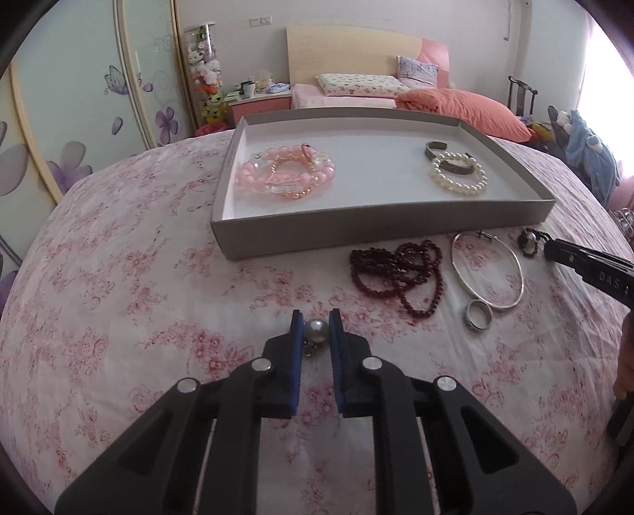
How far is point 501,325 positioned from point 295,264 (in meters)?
0.14

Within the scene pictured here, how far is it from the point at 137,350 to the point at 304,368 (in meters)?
0.10

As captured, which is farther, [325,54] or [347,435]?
[325,54]

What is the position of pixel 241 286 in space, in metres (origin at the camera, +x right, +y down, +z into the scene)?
(-0.045, 0.017, 0.143)

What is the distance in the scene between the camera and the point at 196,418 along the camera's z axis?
0.05 m

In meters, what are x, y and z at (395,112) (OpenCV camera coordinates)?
(0.109, -0.199, 0.277)

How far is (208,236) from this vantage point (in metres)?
0.17

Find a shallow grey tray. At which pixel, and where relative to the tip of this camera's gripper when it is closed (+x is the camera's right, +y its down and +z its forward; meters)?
(371,227), offset (0.035, -0.054, 0.019)

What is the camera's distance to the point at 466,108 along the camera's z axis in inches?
33.08

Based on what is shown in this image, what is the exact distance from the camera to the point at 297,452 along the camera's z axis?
0.09 m

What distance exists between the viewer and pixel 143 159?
0.933ft

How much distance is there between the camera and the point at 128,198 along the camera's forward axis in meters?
0.22

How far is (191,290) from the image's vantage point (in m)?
0.14

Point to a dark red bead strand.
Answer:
(399, 272)

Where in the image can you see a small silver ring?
(478, 315)

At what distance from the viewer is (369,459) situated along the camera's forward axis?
0.266ft

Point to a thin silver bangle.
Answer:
(488,269)

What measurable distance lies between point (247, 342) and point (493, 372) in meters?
0.14

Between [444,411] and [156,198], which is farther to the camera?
[156,198]

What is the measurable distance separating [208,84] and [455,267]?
80.65 inches

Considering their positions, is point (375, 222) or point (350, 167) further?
point (350, 167)

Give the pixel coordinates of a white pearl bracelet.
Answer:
[459,176]
